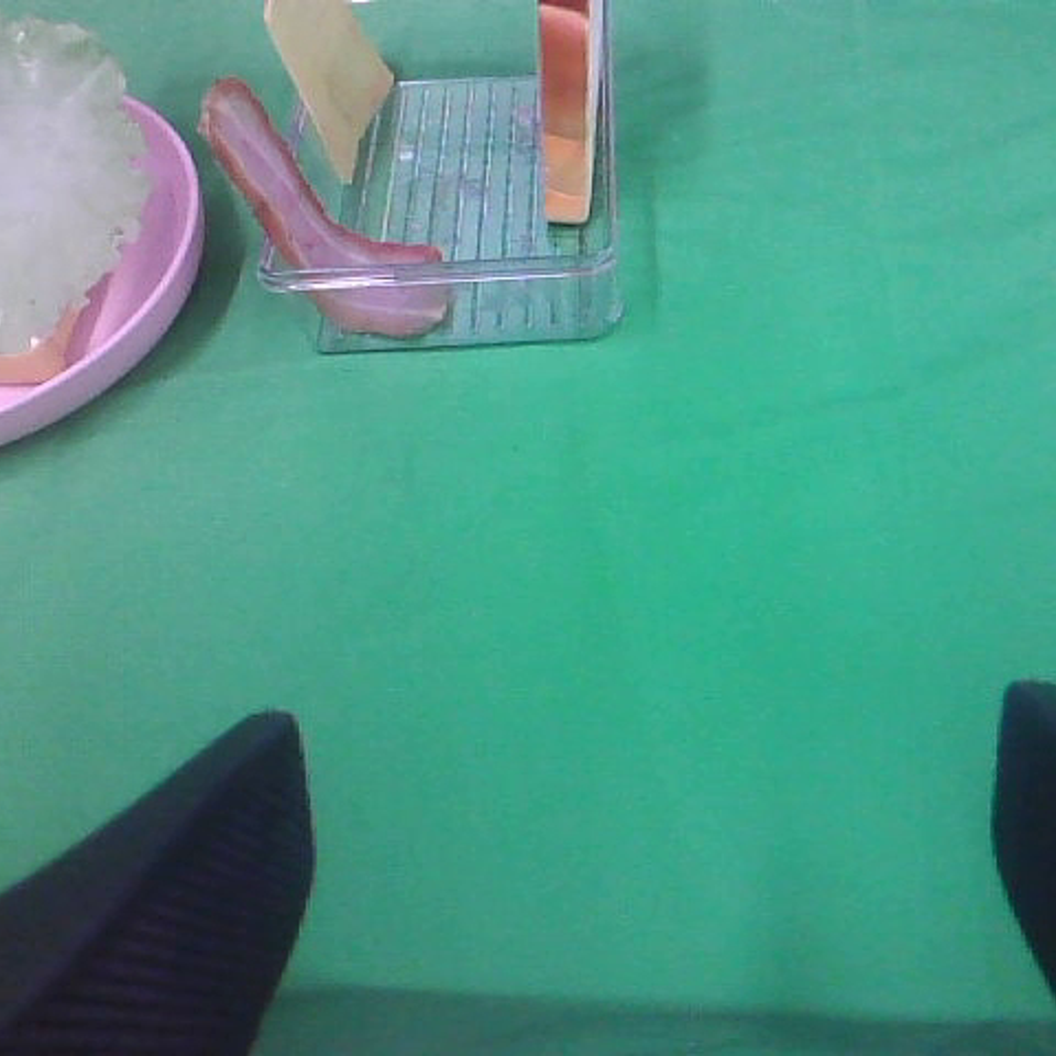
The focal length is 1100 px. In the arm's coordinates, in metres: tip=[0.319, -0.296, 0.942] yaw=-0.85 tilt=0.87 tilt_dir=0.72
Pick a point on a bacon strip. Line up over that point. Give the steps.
Bacon strip: at (234, 126)
Going straight down, the gripper lands at: (612, 969)
Error right in the image ≈ -0.131 m
Error up in the image ≈ 0.264 m
Image right, in the arm's axes = (cos(yaw), sin(yaw)) = (cos(-0.85), sin(-0.85)) = (0.660, -0.751)
Image up, in the arm's axes = (-sin(yaw), cos(yaw)) = (0.751, 0.660)
Move = error right · image right + error up · image up = -0.131 · (0.660, -0.751) + 0.264 · (0.751, 0.660) = (0.112, 0.273) m
New position = tip + move = (0.319, -0.296) + (0.112, 0.273) = (0.431, -0.023) m
Length of the move = √(0.112² + 0.273²) = 0.295 m
Lined up already (within 0.02 m)? 0.295 ≥ 0.02, so no
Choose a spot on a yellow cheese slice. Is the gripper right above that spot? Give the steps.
Yellow cheese slice: at (342, 78)
Going straight down, the gripper lands at: (612, 969)
Error right in the image ≈ -0.117 m
Error up in the image ≈ 0.357 m
Image right, in the arm's axes = (cos(yaw), sin(yaw)) = (cos(-0.85), sin(-0.85)) = (0.660, -0.751)
Image up, in the arm's axes = (-sin(yaw), cos(yaw)) = (0.751, 0.660)
Move = error right · image right + error up · image up = -0.117 · (0.660, -0.751) + 0.357 · (0.751, 0.660) = (0.191, 0.323) m
New position = tip + move = (0.319, -0.296) + (0.191, 0.323) = (0.510, 0.027) m
Length of the move = √(0.191² + 0.323²) = 0.375 m
Lined up (within 0.02 m)? 0.375 ≥ 0.02, so no
